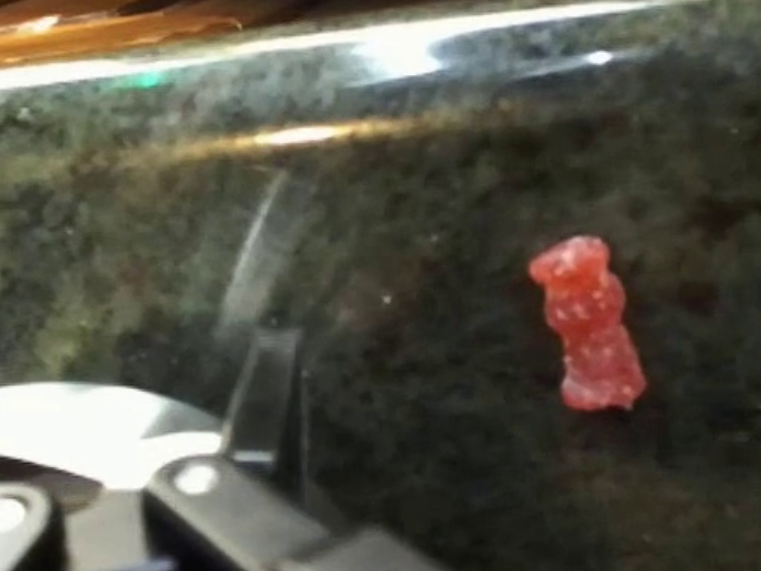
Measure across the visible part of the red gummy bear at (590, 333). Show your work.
Physical size ≈ 2.9 cm
Opposite edges: (565, 240), (611, 408)
Apparent size = √((611 - 565)² + (408 - 240)²) = 174 px
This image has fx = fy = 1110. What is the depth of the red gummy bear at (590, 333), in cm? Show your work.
Depth = focal length × physical size / apparent size = 1110 × 2.9 / 174 = 18.5 cm
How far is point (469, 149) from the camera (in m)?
0.180
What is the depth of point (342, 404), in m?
0.203
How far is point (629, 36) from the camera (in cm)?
17.1
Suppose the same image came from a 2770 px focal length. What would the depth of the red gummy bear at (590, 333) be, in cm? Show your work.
Depth = focal length × physical size / apparent size = 2770 × 2.9 / 174 = 46.2 cm
